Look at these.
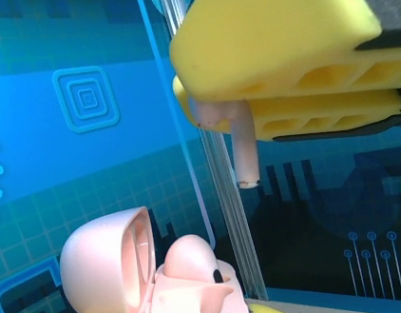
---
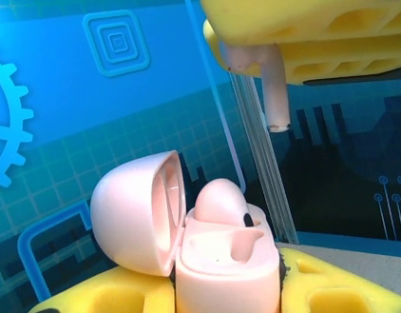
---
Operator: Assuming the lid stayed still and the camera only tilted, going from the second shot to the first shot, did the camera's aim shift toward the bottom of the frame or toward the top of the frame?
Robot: Toward the top of the frame.
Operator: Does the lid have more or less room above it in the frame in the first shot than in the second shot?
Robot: More.
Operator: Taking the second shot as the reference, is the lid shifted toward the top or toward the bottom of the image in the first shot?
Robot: Toward the bottom.
